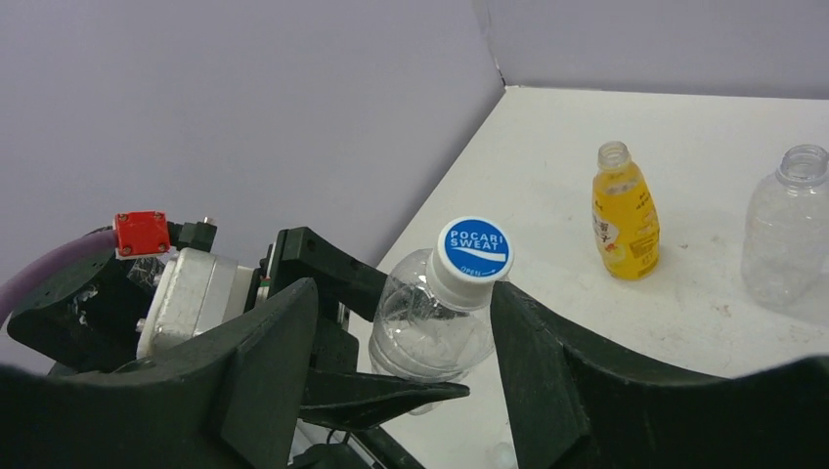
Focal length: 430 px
Question: If the fingers spread to 0.06 metres, is the bluish label narrow enough for them?
Answer: yes

Question: Direction in the image for moving the shorter bluish bottle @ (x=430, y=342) to the bluish label? Answer up or down.
Answer: up

